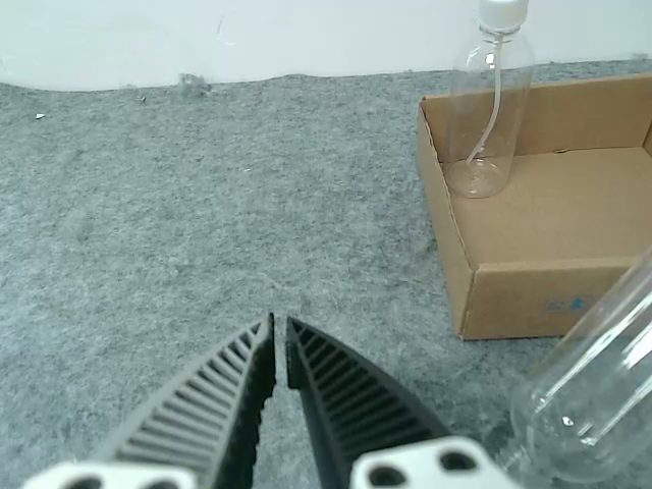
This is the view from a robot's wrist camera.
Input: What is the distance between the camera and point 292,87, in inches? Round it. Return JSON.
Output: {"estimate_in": 21}
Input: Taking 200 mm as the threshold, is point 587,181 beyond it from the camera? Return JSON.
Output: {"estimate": true}
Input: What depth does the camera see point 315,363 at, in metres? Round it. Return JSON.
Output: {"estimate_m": 0.11}
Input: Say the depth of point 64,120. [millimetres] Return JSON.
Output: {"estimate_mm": 524}
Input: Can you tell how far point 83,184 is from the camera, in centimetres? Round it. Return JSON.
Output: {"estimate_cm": 44}
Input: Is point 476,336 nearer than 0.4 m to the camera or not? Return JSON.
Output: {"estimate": true}
